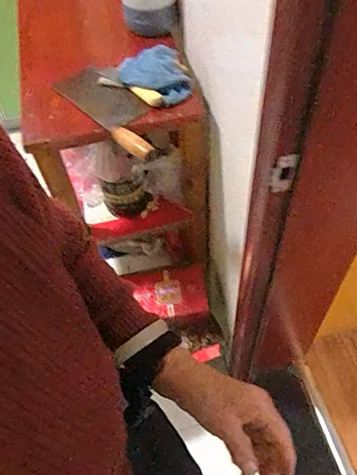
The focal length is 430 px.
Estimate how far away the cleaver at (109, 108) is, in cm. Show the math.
Opposite edges: (66, 77), (153, 151)
Physical size ≈ 22.0 cm
Apparent size = √((153 - 66)² + (151 - 77)²) = 114 px
Depth = focal length · physical size / apparent size = 430 · 22.0 / 114 = 83.0 cm
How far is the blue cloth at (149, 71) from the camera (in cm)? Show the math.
Opposite edges: (120, 82), (177, 53)
Physical size ≈ 12.5 cm
Apparent size = √((177 - 120)² + (82 - 53)²) = 64 px
Depth = focal length · physical size / apparent size = 430 · 12.5 / 64 = 84.0 cm
